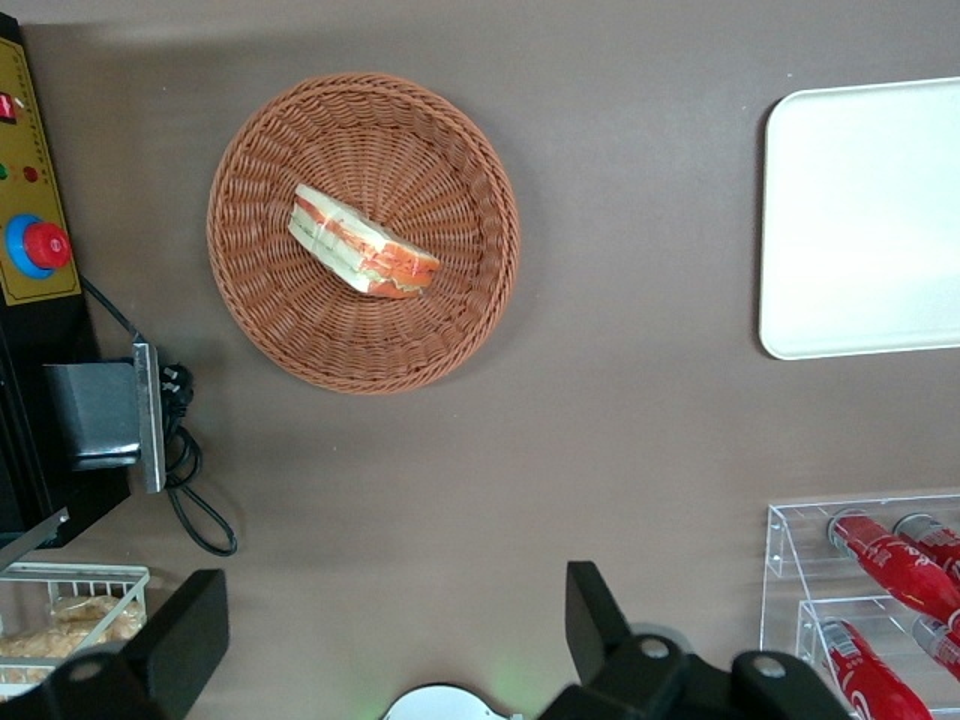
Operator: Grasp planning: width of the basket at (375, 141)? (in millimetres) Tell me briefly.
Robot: I'd put it at 290 mm.
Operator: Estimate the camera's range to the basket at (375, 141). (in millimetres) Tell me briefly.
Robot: Roughly 567 mm.
